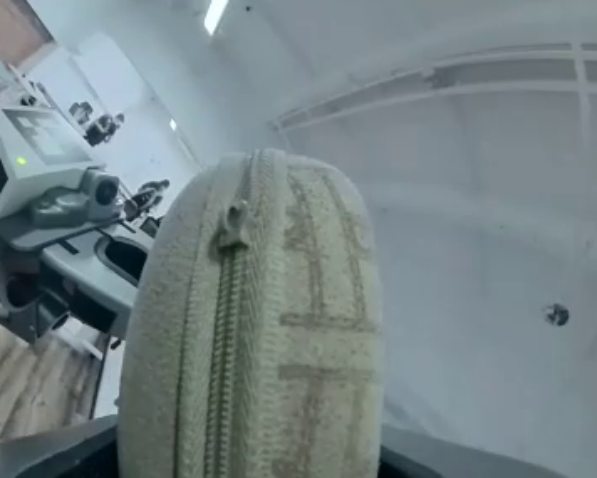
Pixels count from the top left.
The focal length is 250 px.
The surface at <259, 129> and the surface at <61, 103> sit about 426.7 centimetres from each other.
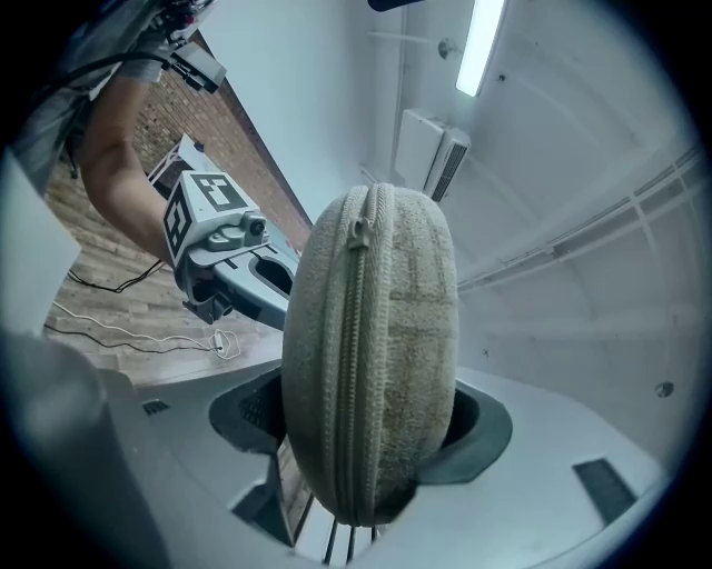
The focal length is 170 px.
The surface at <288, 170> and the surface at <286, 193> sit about 50.1 centimetres from each other.
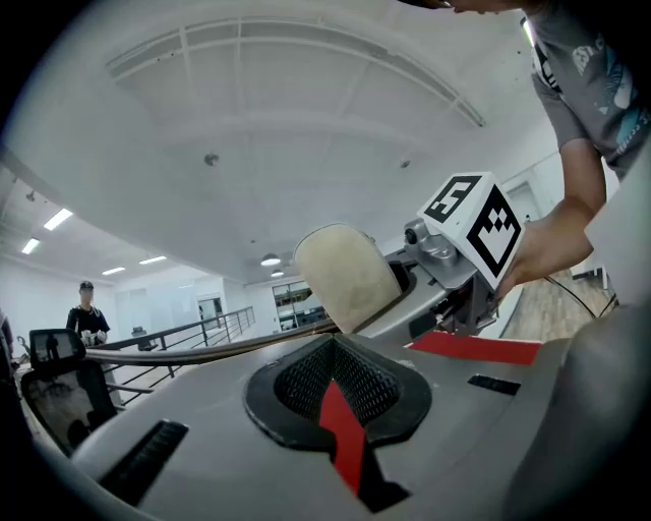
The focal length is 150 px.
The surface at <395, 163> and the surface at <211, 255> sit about 538.1 centimetres from each other.
